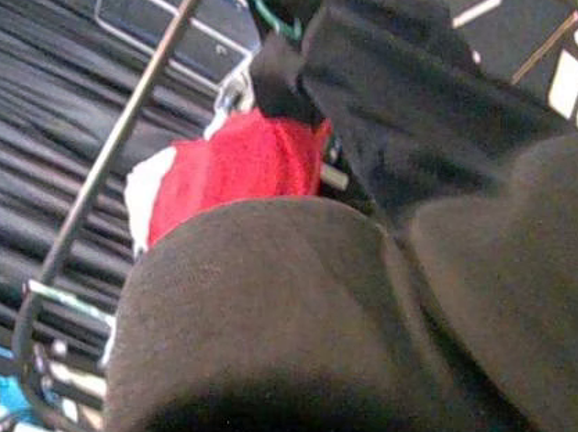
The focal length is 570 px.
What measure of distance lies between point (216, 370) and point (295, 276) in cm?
2.0

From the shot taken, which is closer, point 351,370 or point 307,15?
point 351,370

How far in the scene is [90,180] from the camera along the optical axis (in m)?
0.542

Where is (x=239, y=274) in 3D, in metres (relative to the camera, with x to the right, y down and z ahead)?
(-0.008, 0.010, 0.094)

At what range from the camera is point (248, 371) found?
8.4 centimetres

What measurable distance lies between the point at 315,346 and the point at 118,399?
33mm

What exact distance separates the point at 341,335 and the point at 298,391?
0.011 metres

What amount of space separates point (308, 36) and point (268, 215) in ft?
1.519

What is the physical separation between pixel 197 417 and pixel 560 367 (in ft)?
0.177

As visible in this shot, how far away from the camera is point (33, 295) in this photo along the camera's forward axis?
1.791 feet

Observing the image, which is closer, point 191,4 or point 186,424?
point 186,424

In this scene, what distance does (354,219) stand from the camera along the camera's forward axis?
0.108 meters

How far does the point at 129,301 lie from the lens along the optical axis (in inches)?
4.16

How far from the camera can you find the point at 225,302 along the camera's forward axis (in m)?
0.091

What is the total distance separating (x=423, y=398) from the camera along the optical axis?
0.087 metres

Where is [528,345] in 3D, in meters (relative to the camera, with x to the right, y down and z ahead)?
(0.036, 0.019, 0.089)

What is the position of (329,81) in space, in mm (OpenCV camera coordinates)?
(36, -125, 525)

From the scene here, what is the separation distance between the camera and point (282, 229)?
0.102 metres

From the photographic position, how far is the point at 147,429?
8.5 centimetres
